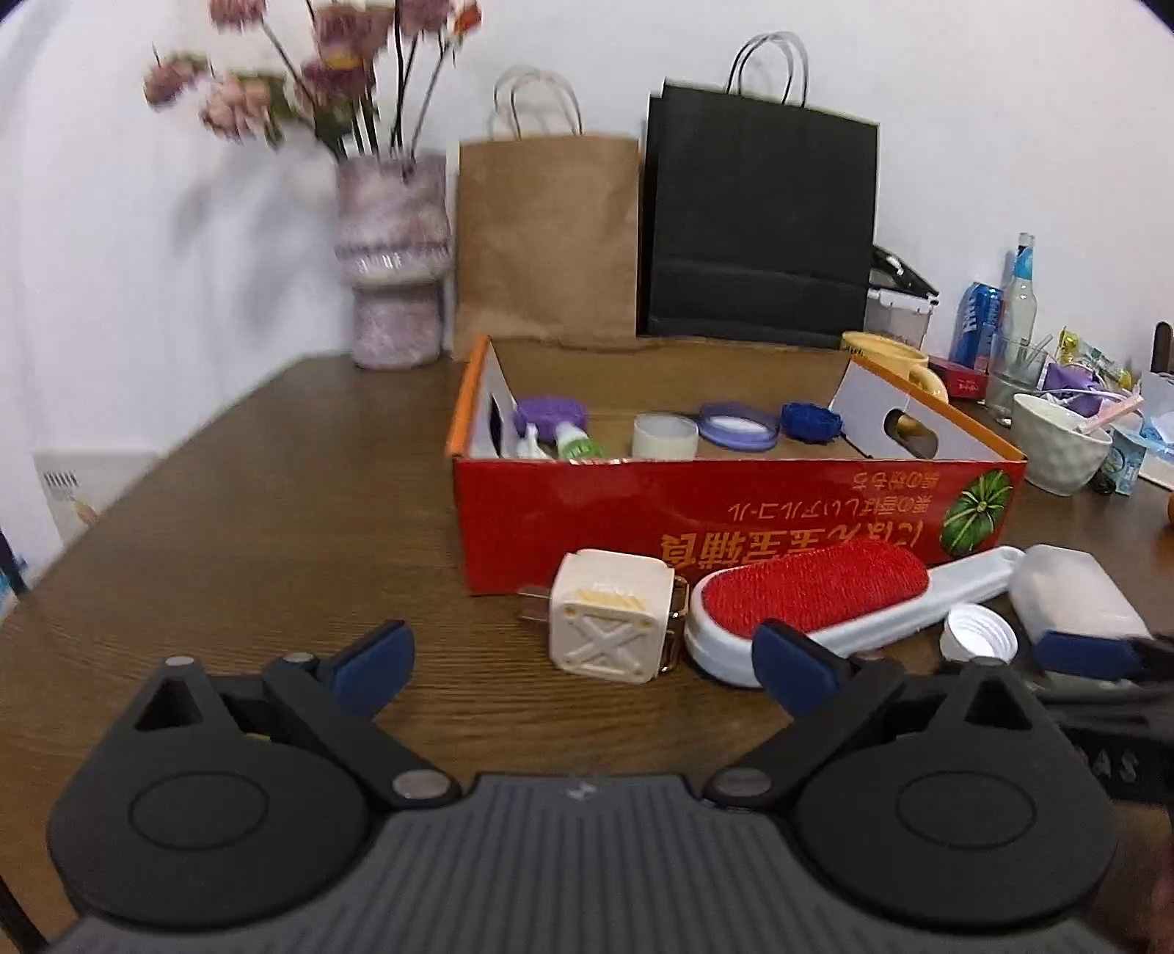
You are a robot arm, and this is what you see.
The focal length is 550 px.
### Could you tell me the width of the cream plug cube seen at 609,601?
4.2 centimetres.

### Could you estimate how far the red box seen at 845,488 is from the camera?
23.5 centimetres.

